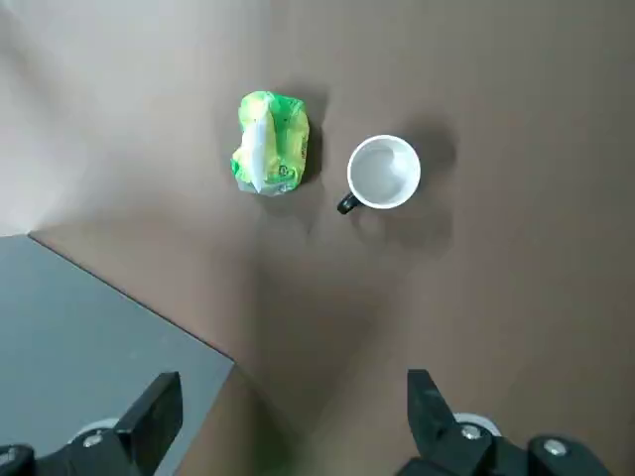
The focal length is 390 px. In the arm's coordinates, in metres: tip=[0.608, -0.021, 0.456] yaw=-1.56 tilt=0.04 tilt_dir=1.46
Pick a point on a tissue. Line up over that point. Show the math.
Tissue: pixel (269, 143)
Where the gripper would land: (325, 243)
Offset right in the picture ≈ -0.072 m
Offset up in the picture ≈ 0.144 m
Picture right, in the arm's axes = (cos(yaw), sin(yaw)) = (cos(-1.56), sin(-1.56)) = (0.011, -1.000)
Picture up, in the arm's axes = (-sin(yaw), cos(yaw)) = (1.000, 0.011)
Move = offset right * picture right + offset up * picture up = -0.072 * (0.011, -1.000) + 0.144 * (1.000, 0.011) = (0.143, 0.074) m
Target = tip + move = (0.608, -0.021) + (0.143, 0.074) = (0.751, 0.053) m
Length of the move = sqrt(0.143^2 + 0.074^2) = 0.161 m
Lined up before the move (within 0.02 m)? 0.161 >= 0.02, so no
